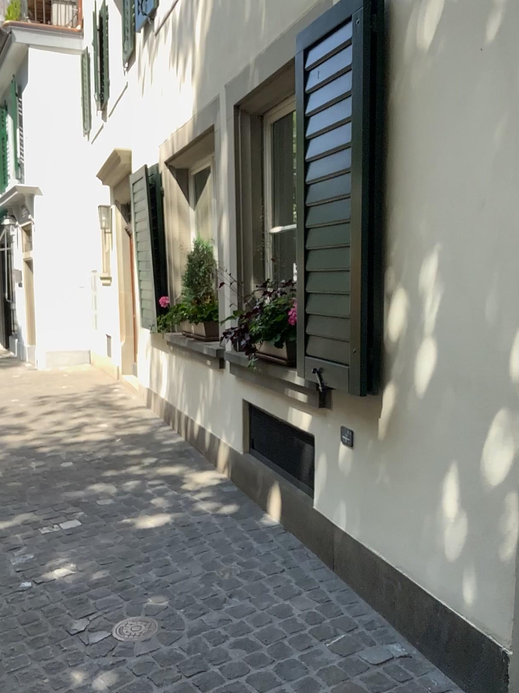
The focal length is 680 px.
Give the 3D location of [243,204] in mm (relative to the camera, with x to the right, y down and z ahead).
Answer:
(-98, -905, 4342)

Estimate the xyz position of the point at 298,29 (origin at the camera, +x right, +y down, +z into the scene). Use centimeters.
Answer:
(18, -151, 324)

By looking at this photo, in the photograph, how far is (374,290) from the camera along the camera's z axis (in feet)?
8.76

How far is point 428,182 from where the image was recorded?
233 cm

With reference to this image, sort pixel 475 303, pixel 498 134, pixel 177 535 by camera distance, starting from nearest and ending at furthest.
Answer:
pixel 498 134 < pixel 475 303 < pixel 177 535

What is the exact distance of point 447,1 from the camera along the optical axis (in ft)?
7.17

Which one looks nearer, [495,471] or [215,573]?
[495,471]

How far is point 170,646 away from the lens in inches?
101

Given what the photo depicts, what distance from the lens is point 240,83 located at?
4.05 meters

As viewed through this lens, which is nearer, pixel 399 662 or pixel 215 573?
pixel 399 662

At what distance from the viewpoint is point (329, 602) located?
2847 millimetres

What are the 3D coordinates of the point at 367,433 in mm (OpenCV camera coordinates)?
(449, 359, 2799)

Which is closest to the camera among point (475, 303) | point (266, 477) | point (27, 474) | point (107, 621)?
point (475, 303)

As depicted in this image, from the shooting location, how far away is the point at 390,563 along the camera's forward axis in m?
2.68

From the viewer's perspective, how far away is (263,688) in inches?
90.1

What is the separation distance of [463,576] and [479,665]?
27 centimetres

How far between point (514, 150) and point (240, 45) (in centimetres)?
256

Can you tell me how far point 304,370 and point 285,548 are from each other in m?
0.93

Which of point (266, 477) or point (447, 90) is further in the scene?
point (266, 477)

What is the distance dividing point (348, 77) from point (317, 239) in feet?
2.13

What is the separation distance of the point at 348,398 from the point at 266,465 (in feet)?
4.49

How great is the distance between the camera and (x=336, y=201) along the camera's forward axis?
2797 millimetres

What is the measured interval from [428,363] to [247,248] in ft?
7.32
